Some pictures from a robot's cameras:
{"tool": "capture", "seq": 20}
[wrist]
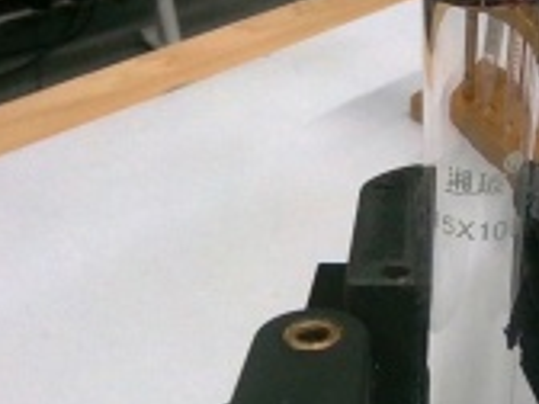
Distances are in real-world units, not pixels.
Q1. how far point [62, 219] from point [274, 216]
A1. Around 9.8 centimeters.

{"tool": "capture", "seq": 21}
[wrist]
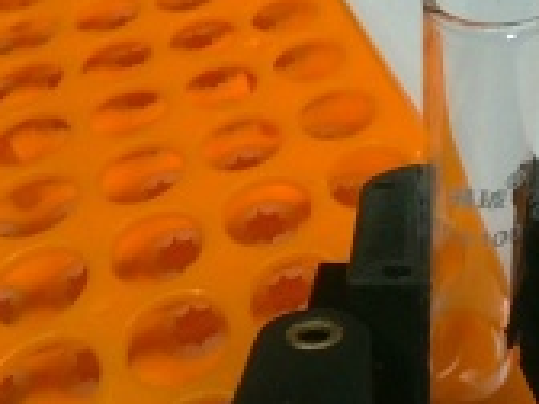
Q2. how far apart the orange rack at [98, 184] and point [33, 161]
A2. Around 1.9 centimeters.

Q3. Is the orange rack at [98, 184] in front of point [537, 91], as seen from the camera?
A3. No.

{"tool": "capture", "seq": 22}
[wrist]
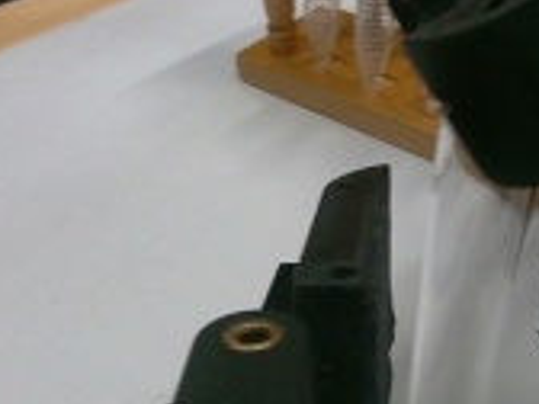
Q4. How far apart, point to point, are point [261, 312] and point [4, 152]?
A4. Around 27.7 centimeters.

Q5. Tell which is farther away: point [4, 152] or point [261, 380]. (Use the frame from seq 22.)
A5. Point [4, 152].

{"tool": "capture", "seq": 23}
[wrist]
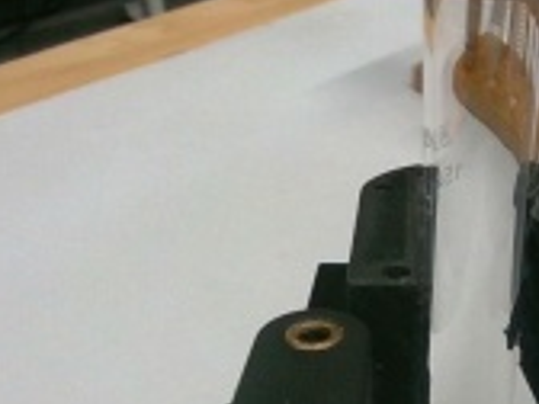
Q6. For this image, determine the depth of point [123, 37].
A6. Around 50.5 centimeters.

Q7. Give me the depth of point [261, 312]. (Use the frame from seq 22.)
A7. Around 7.8 centimeters.

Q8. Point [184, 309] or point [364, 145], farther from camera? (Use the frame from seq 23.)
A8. Point [364, 145].

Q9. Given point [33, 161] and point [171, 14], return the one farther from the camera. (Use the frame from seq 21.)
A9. Point [171, 14].

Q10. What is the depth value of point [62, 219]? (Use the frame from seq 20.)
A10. Around 34.8 centimeters.

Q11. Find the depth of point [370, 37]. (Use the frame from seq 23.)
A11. Around 43.9 centimeters.

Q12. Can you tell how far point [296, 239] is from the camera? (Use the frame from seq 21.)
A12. Around 14.0 centimeters.

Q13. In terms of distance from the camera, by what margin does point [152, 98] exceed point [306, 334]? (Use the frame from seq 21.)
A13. Around 10.7 centimeters.

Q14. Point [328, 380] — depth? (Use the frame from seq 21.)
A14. Around 6.5 centimeters.

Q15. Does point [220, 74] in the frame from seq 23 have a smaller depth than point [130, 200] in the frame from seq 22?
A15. No.

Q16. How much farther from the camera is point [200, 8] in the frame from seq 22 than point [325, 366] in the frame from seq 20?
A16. 35.6 centimeters.

